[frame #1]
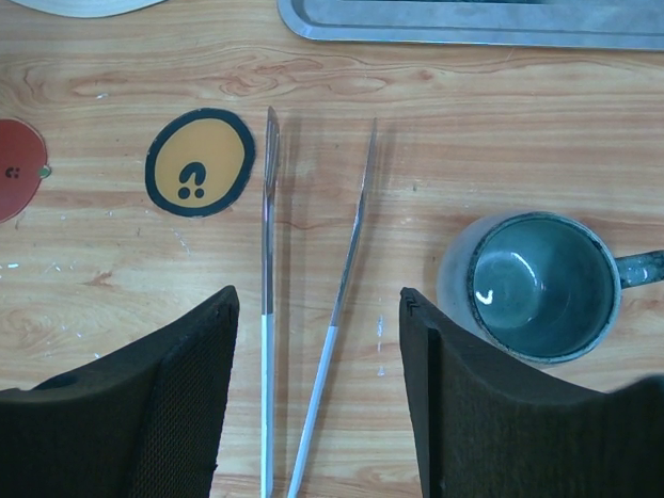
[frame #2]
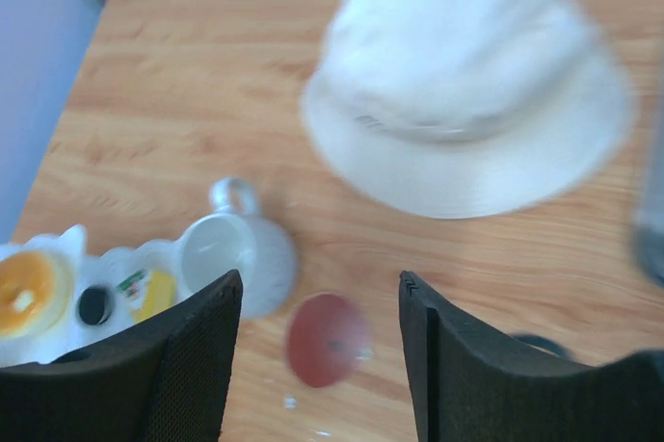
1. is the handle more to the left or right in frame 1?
right
